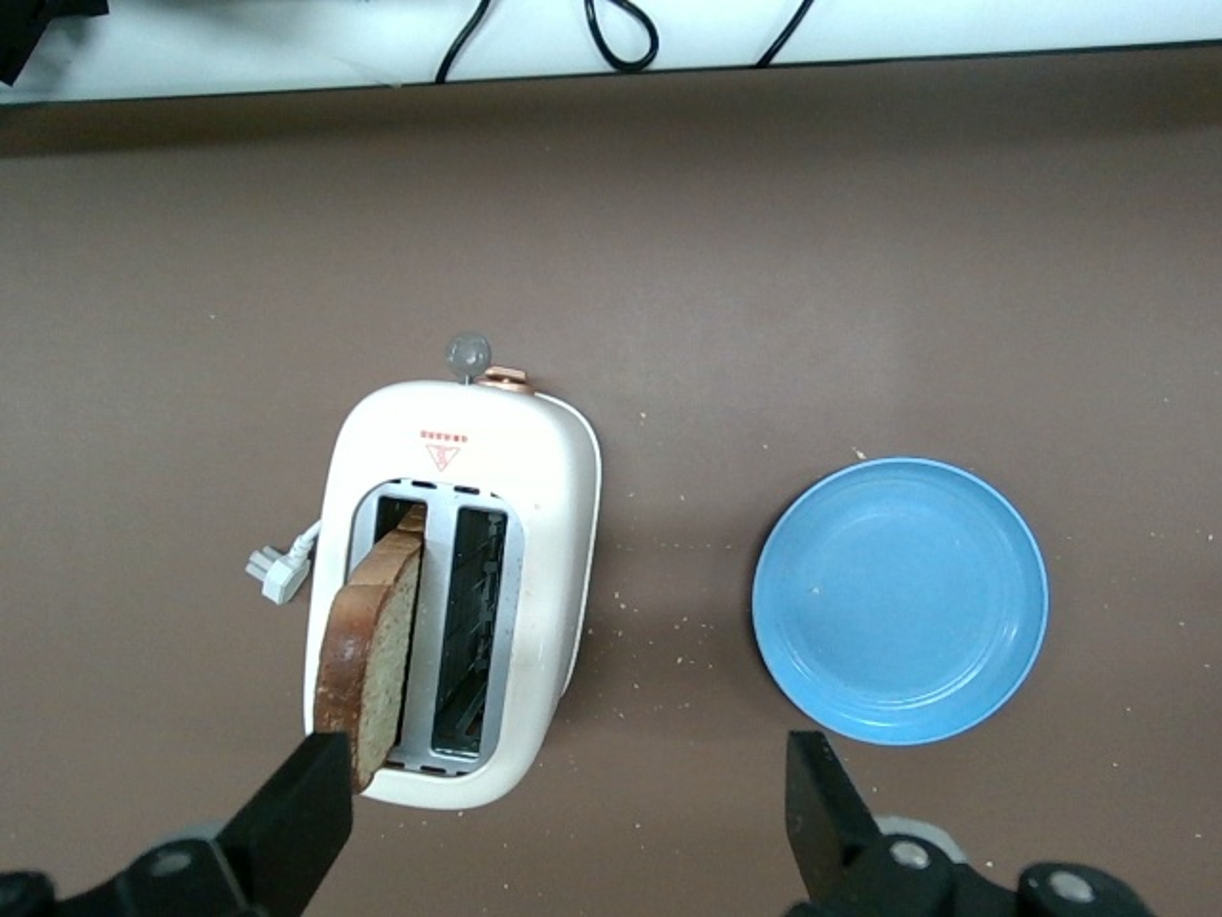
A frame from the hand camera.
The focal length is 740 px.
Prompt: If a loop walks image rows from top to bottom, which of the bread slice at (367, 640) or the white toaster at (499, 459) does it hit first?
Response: the white toaster

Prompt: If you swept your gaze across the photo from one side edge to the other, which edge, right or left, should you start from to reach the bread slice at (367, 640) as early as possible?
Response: left

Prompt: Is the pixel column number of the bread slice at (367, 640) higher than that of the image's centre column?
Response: no

